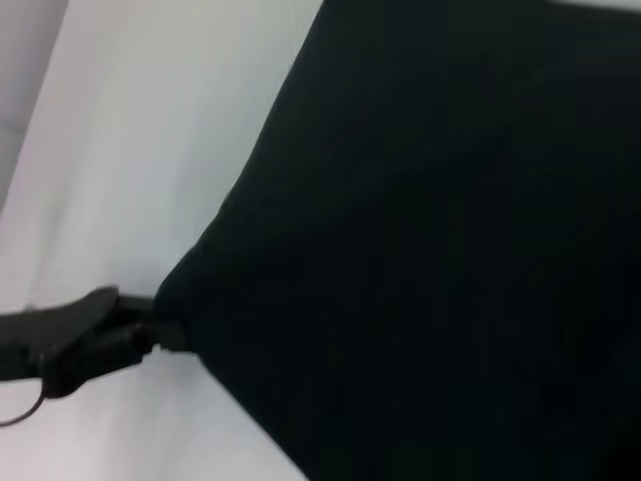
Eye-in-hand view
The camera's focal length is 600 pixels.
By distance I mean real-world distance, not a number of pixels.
- How long would a straight line from pixel (329, 202) to pixel (160, 242) be? Tell me briefly.
- I get 6.4 in.
- How long would a straight line from pixel (535, 127) to pixel (160, 363) be? Tell me briefly.
- I get 10.4 in.
- How long would a straight line from pixel (218, 178) to pixel (247, 386) be? Tell me briefly.
- I get 5.6 in.
- Work out how far pixel (247, 386) is from the camera's viewpoint. Tell me briefly.
- Roughly 12.7 in.
- please estimate depth for pixel (281, 101)
Tell me briefly.
- I'd say 14.7 in.
- Which of pixel (218, 178) or pixel (329, 202) is the shorter distance from the camera? Tell me briefly.
- Pixel (329, 202), by the look of it.
- Check whether the distance from the camera to pixel (160, 242) is below 30 in. Write 1 for yes and 0 for no.
- 1
- What depth would a depth sensor at the camera report for pixel (535, 127)? Tell me briefly.
- Roughly 10.1 in.
